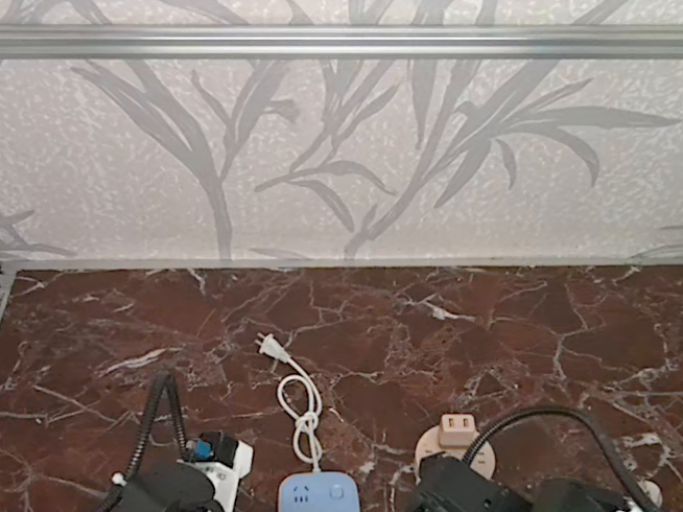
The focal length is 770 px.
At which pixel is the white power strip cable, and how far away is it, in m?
(300, 396), 1.081 m
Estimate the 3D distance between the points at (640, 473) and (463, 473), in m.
0.497
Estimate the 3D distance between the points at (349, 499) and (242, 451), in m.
0.263
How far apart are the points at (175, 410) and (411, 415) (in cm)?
45.2
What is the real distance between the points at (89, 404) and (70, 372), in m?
0.068
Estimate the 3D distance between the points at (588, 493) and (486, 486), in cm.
8.4
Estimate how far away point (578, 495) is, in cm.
56.4
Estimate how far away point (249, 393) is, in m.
1.089
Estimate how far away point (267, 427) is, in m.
1.046
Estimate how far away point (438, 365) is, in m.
1.122
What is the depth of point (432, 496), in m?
0.615
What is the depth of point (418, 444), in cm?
100.0
